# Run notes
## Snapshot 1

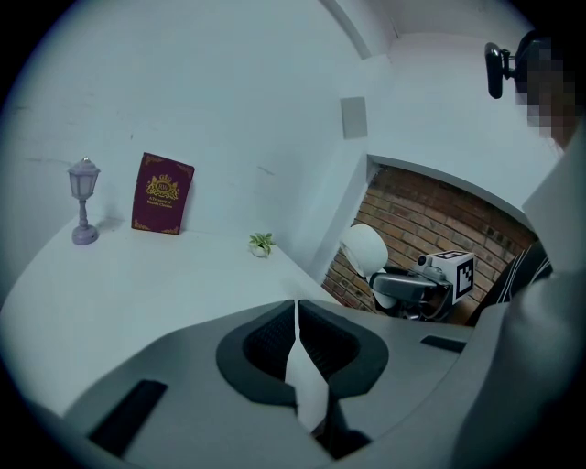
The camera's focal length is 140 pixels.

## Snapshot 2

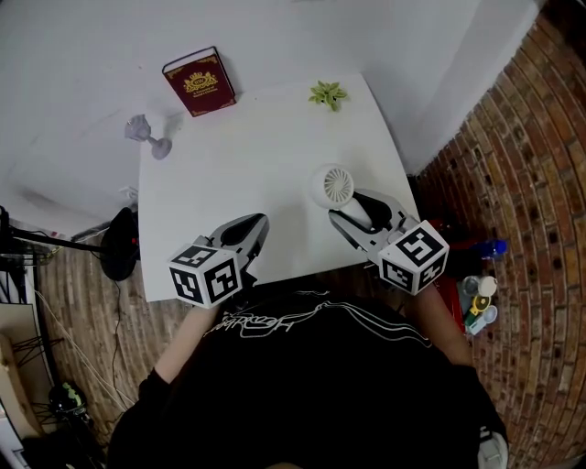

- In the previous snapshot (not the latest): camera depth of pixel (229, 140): 38.4 cm
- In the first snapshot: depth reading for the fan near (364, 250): 16.8 cm
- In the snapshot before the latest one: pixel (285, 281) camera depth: 42.6 cm
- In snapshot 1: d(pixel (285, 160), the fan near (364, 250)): 52.1 cm
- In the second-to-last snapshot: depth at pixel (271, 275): 42.0 cm
